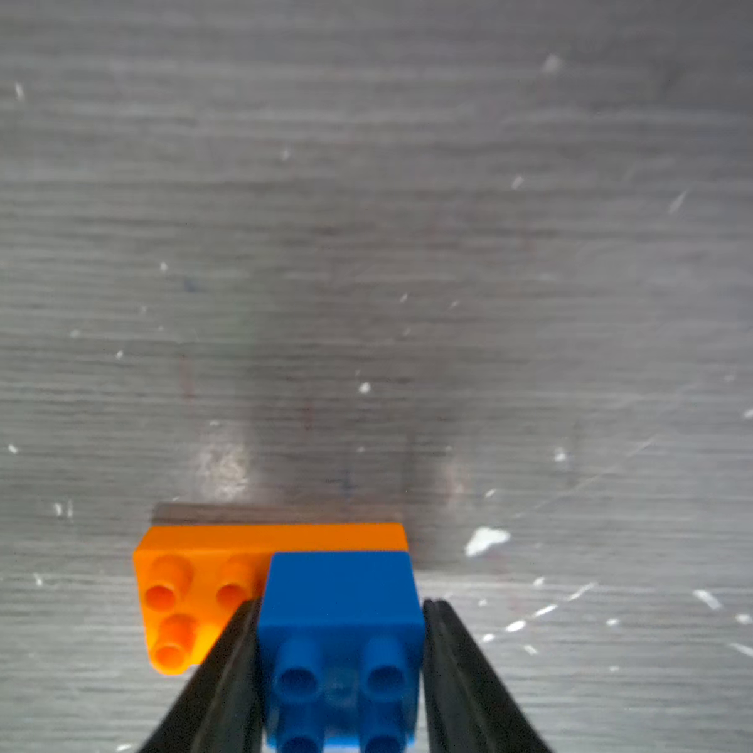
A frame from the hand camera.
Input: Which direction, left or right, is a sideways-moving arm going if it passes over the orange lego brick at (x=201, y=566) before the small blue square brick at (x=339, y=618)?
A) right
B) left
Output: A)
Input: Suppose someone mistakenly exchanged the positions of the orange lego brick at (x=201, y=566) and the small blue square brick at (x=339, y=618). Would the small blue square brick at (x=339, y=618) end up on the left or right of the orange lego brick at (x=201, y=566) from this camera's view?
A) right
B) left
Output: B)
